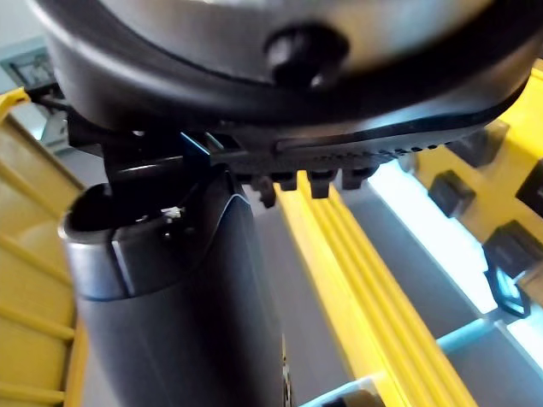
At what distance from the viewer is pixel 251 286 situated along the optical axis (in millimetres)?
68

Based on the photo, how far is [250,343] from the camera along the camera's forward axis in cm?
6.8

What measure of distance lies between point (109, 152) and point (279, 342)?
77mm

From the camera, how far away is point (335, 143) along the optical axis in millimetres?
69

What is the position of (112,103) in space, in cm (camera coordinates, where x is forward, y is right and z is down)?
(6.2, -3.7, -2.3)

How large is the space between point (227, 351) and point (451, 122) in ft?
0.268

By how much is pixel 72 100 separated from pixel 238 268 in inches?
2.31

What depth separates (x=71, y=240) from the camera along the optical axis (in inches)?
1.95

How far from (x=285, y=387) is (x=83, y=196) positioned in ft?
0.302

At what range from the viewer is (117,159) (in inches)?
2.80

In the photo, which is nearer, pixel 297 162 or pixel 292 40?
pixel 292 40

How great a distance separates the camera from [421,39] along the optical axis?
0.051 meters

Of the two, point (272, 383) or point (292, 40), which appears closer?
point (292, 40)

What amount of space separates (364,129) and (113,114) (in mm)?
62

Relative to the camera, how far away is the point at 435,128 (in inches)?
2.68

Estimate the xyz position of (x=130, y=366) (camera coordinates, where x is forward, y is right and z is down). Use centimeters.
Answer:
(5.6, -3.0, 3.5)

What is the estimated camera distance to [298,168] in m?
0.084

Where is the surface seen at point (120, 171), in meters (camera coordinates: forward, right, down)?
(0.071, -0.040, -0.009)

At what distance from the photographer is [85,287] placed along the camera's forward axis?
0.167 feet

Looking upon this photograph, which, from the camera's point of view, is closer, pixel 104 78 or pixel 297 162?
pixel 104 78

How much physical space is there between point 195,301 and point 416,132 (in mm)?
68
